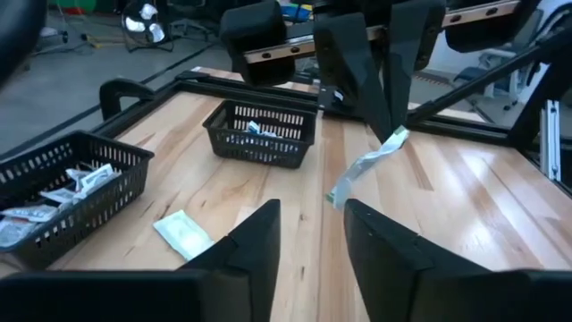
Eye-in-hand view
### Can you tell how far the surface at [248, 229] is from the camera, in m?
0.078 m

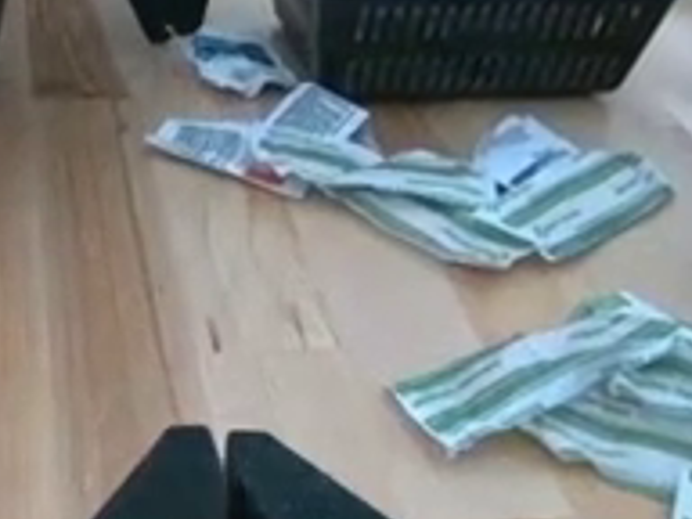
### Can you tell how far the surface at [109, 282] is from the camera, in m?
0.368 m

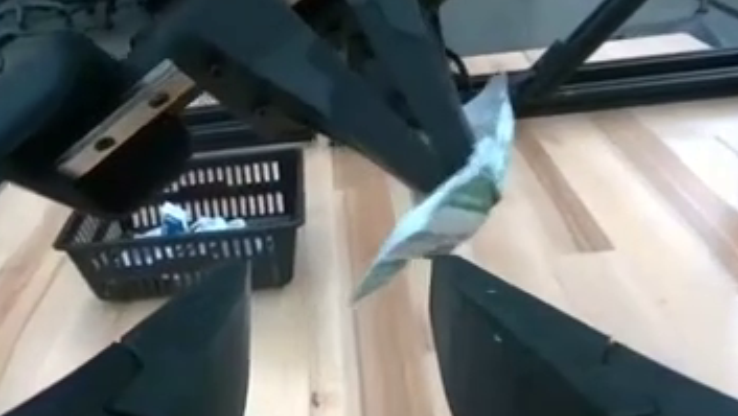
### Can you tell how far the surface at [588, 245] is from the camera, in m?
0.453 m

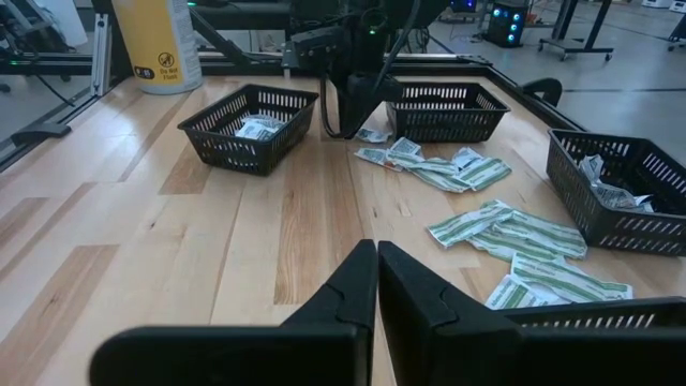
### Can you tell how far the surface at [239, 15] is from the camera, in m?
0.990 m

